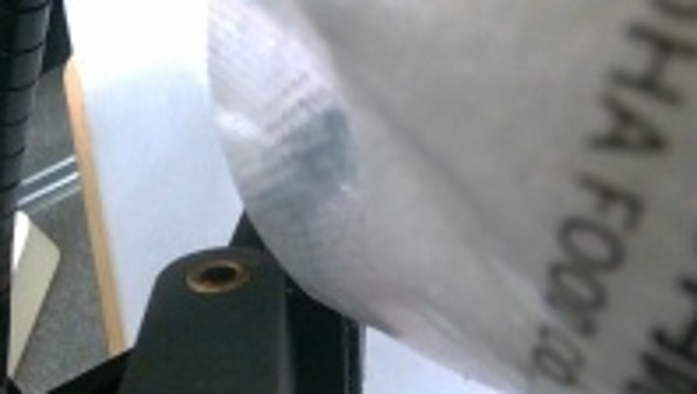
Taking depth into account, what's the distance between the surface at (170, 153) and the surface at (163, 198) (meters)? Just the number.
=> 0.021
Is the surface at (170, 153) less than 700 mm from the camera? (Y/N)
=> Y
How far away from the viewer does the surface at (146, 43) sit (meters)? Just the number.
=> 0.337
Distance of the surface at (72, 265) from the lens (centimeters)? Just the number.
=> 124.1
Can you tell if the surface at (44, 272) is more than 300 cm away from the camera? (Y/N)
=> N
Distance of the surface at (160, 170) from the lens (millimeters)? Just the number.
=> 294
